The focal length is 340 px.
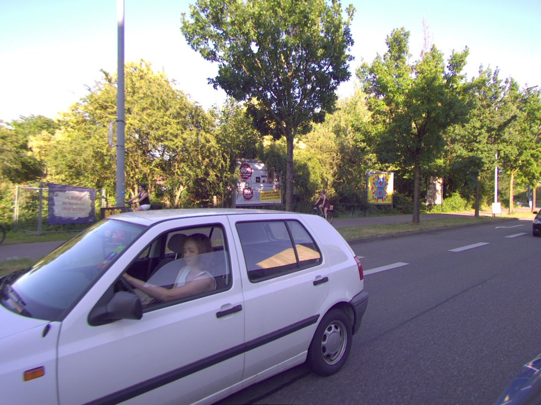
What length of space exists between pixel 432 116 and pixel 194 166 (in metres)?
12.2

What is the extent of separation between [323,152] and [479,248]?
46.0 feet

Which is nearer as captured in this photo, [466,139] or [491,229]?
[491,229]

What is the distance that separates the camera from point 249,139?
19668 millimetres

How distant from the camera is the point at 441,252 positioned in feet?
30.7

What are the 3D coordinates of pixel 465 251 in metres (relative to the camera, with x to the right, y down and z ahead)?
(5.42, 1.32, 9.43)

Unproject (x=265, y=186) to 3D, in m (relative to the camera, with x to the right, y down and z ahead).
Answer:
(-0.30, -0.98, 21.57)

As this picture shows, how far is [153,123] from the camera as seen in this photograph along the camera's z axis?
46.8 ft

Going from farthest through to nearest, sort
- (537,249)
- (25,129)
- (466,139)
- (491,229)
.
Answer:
(466,139)
(25,129)
(491,229)
(537,249)

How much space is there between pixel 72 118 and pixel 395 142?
16180 mm

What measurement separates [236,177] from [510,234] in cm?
1292

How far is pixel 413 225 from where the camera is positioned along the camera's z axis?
16.5m

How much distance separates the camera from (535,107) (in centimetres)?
2849

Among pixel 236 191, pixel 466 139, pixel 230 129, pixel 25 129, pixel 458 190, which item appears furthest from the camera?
pixel 458 190

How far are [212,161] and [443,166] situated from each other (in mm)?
18223

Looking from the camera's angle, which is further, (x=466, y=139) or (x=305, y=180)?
(x=466, y=139)

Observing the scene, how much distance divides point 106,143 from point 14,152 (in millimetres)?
12259

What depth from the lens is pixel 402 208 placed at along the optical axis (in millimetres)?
29926

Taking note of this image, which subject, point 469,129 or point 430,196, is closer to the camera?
point 469,129

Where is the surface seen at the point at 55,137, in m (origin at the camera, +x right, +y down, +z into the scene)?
(-9.71, -2.81, 14.95)

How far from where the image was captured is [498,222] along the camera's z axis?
70.5ft

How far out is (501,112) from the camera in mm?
23396

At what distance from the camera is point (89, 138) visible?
45.1ft
